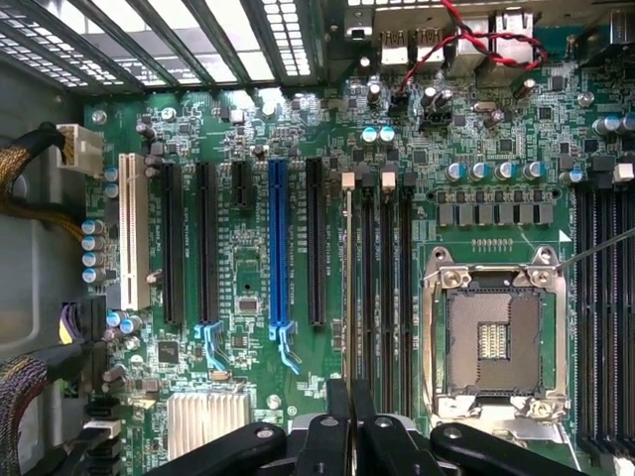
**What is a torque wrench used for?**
It's used to tighten a bolt or nut to a specific torque.

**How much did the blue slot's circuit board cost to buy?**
I can't tell from the photo.

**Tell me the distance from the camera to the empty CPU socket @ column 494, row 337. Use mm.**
211

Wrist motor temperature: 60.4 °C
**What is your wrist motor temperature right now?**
60.4 °C.

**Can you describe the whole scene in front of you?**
I'm looking at a green computer circuit board mounted inside a metal case, with rows of long slots, many small components and a square socket in a metal frame. Bundles of cables run in along the left side, and a twisted red and black wire lies near the top. Black gripper parts reach in from the bottom edge.

